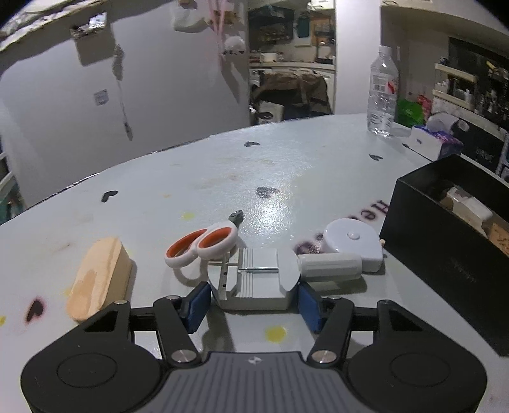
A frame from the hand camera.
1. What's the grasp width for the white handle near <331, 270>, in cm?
1.9cm.
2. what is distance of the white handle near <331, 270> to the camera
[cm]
14.8cm.
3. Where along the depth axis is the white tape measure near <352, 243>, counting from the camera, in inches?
7.2in.
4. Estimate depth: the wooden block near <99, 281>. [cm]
14.8cm.
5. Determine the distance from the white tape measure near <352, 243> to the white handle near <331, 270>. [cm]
4.8cm.
